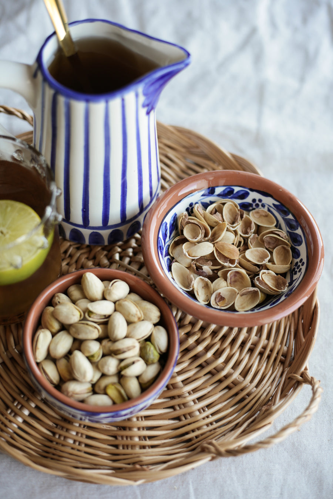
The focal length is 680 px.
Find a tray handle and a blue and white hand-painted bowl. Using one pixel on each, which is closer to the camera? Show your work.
Tray handle: pixel (274, 438), depth ≈ 41.9 cm
Blue and white hand-painted bowl: pixel (246, 200), depth ≈ 52.3 cm
Comparison: 41.9 < 52.3
Closer: tray handle
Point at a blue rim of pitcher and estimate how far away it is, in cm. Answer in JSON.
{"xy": [117, 92], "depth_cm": 41.4}
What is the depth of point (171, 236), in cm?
50.9
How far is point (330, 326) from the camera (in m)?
0.556
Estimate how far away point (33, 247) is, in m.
0.436
